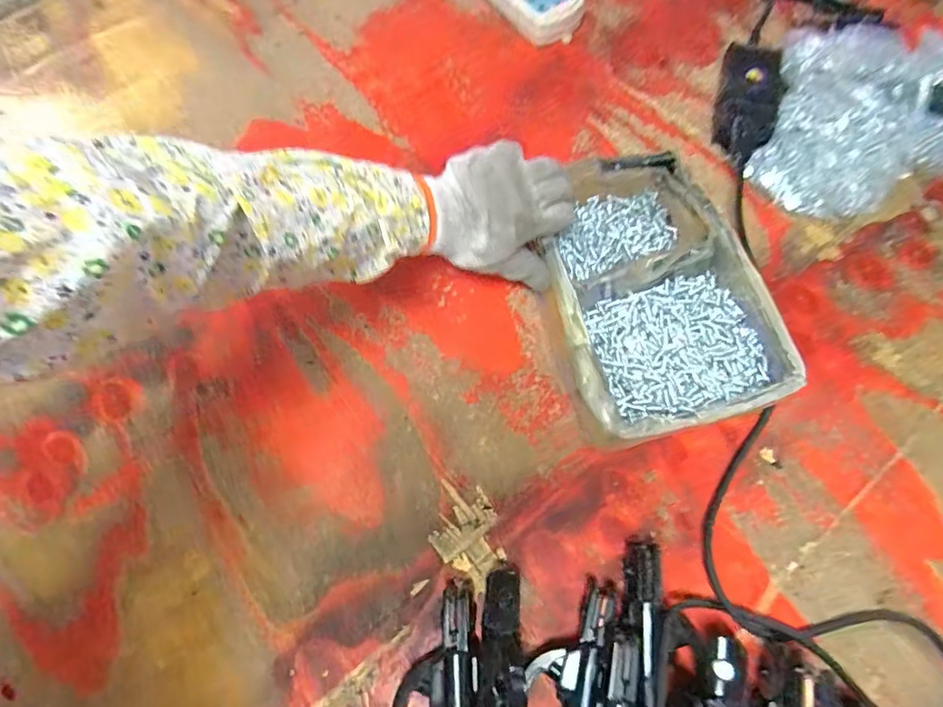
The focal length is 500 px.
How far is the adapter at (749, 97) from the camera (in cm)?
53.9
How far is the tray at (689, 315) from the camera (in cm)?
44.7
